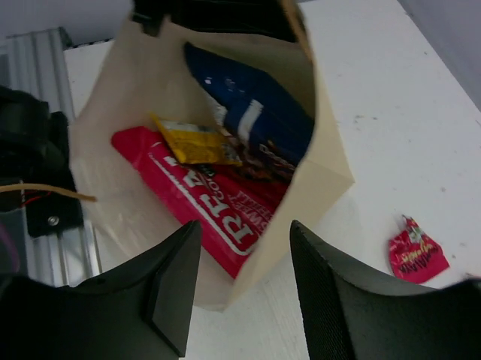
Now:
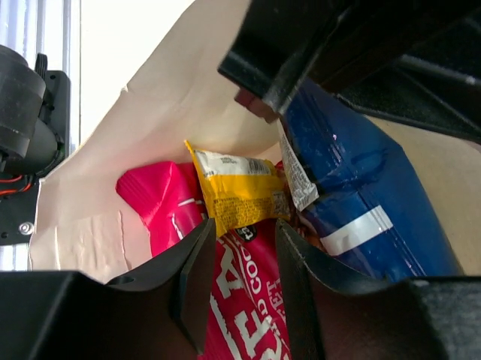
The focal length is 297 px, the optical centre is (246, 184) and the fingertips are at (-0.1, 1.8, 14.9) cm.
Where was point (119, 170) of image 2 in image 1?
[111, 132]
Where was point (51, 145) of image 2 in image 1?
[61, 159]
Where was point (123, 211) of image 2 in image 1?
[119, 157]
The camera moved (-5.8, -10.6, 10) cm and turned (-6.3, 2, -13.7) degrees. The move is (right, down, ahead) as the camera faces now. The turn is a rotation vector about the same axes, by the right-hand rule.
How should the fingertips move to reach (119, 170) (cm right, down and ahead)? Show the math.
Same point in image 1: (111, 132)
Lens distortion: small
Without the rotation = (111, 132) rotated by (6.3, -2, 13.7) degrees = (115, 63)
Parallax in y = 63 - 170 = -107 px
Pixels from centre = 63 - 184 = -121 px
Depth = (focal length * move down - pixels from centre * move ahead) / parallax = (297 * (-10.6) - (-121) * 10) / (-107) = (-3148.2 - (-1210)) / (-107) = -1938.2 / (-107) = 18.1 cm
Right of the camera = (x - centre x) * depth / focal length = (119 - 246) * 18.1 / 297 = -7.7 cm
Down from the camera = (y - centre y) * depth / focal length = (170 - 184) * 18.1 / 297 = -0.9 cm
From the fingertips = (right, down, depth) - fingertips = (-7.7, -0.9, 18.1) - (-0.1, 1.8, 14.9) = (-7.6, -2.7, 3.2) cm
If I closed now, would that point be between the fingertips? no
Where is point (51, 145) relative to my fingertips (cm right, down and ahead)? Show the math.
Same point in image 1: (61, 159)
Lens distortion: small
Without the rotation = (61, 159) rotated by (6.3, -2, 13.7) degrees = (57, 78)
Parallax in y = 78 - 145 = -67 px
Pixels from centre = 78 - 184 = -106 px
Depth = (focal length * move down - pixels from centre * move ahead) / parallax = (297 * (-10.6) - (-106) * 10) / (-67) = (-3148.2 - (-1060)) / (-67) = -2088.2 / (-67) = 31.2 cm
Right of the camera ≈ -20.8 cm
Down from the camera ≈ -4.2 cm
From the fingertips = (right, down, depth) - fingertips = (-20.8, -4.2, 31.2) - (-0.1, 1.8, 14.9) = (-20.7, -6.0, 16.3) cm
If I closed now, would that point be between the fingertips? no
